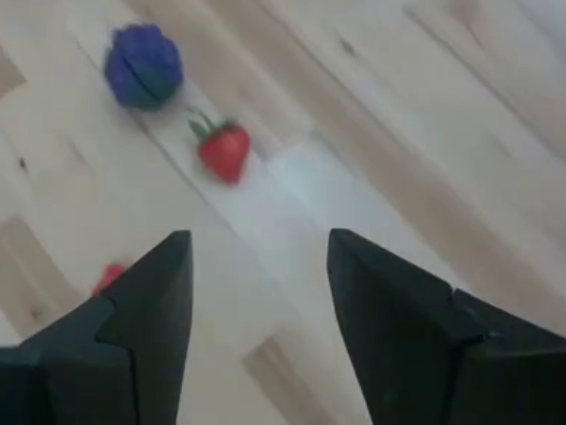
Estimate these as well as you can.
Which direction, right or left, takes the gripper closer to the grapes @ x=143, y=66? left
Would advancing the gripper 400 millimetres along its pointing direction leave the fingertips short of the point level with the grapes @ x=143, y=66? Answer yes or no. No
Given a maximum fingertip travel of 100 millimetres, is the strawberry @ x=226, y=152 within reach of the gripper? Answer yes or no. No
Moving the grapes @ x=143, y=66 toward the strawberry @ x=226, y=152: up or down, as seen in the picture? down
